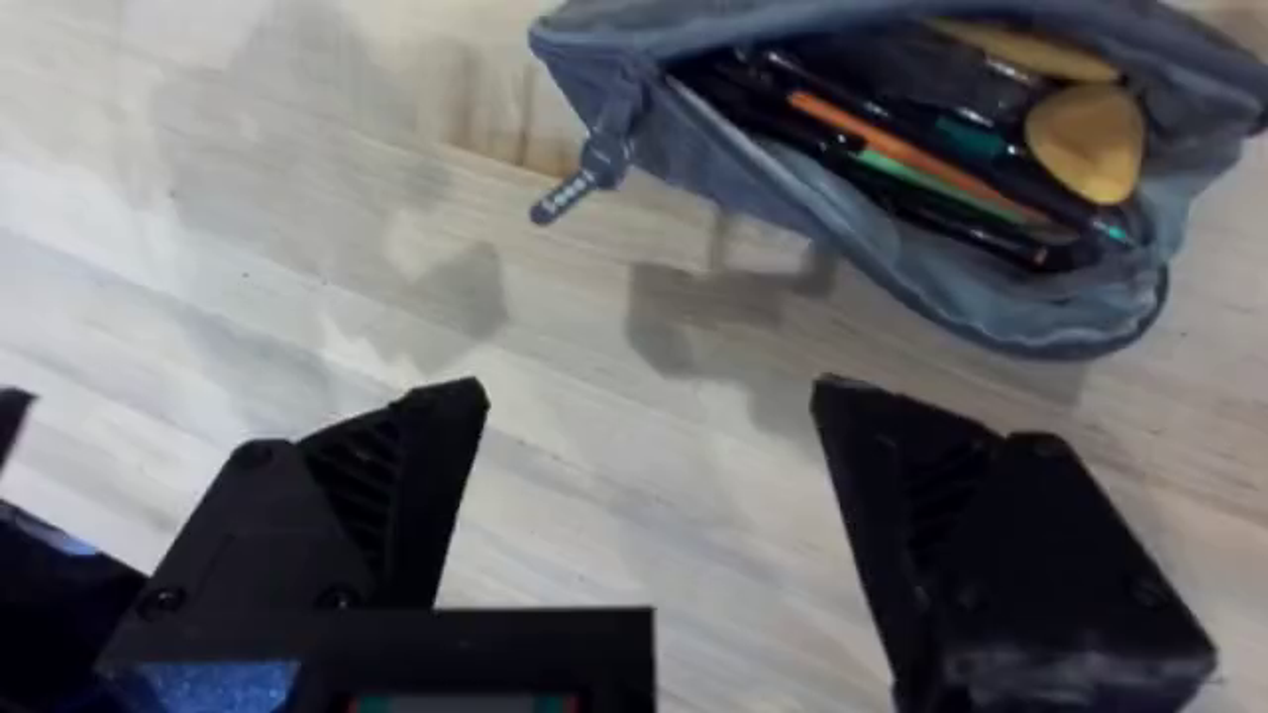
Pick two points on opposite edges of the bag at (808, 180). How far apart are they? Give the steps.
Real span ≈ 20.2 cm
Edges: (565, 180), (1215, 180)
Span in pixels = 1215 − 565 = 650 px
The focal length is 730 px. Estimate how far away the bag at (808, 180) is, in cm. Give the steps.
Depth = focal length × real span / span in pixels = 730 × 20.2 / 650 = 22.7 cm
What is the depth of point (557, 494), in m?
0.385
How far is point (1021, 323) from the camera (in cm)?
21.6
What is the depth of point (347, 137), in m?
0.369
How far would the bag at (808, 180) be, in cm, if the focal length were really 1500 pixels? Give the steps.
Depth = focal length × real span / span in pixels = 1500 × 20.2 / 650 = 46.6 cm
